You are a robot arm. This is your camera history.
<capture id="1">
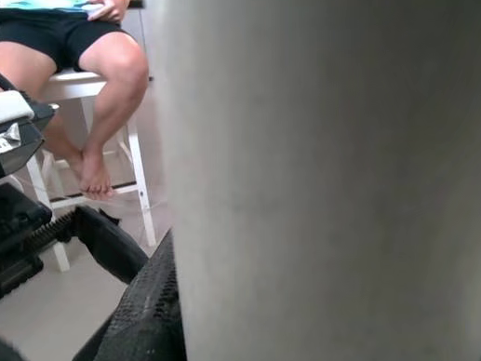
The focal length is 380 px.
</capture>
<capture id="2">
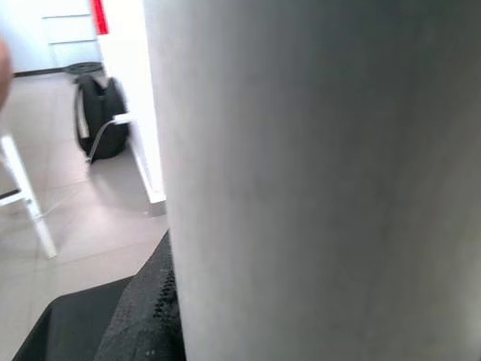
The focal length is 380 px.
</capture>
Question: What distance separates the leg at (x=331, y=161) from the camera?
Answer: 4.6 cm

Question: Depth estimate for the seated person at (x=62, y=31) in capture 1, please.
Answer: 106.3 cm

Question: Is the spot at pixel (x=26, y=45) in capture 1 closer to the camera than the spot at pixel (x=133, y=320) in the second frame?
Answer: no

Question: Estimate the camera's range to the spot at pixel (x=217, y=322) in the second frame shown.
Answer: 6.2 cm

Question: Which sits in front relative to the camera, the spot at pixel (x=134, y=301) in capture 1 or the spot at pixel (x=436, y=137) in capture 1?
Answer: the spot at pixel (x=436, y=137) in capture 1

